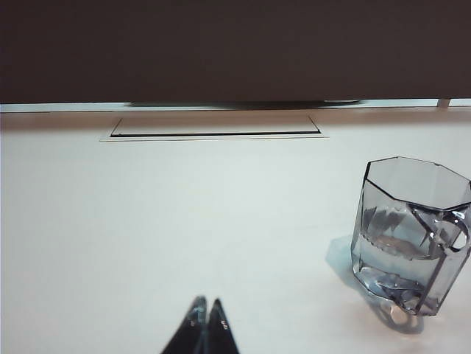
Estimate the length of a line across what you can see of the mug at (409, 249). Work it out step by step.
True size ≈ 12.1 cm
Edges: (399, 306), (426, 161)
Apparent size = √((426 - 399)² + (306 - 161)²) = 147 px
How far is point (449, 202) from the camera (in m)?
0.270
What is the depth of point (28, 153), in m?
0.529
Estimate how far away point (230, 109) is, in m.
0.719
